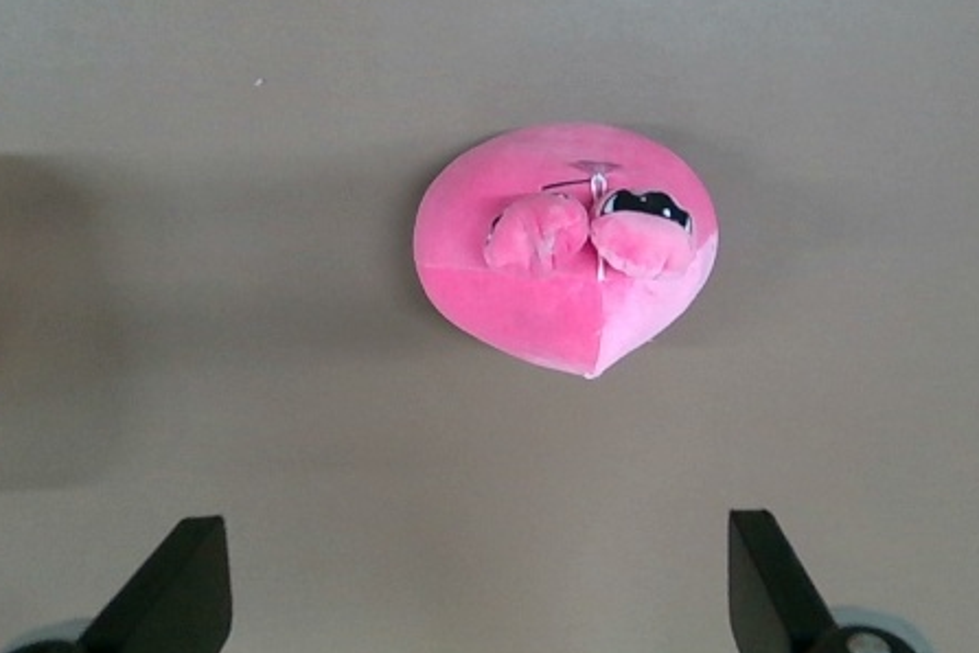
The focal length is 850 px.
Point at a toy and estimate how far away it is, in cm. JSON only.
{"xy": [566, 237], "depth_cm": 43.4}
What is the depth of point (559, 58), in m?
0.587
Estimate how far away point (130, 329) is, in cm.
62.6
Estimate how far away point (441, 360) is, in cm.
62.9
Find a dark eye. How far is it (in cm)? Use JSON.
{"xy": [658, 204], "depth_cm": 43.8}
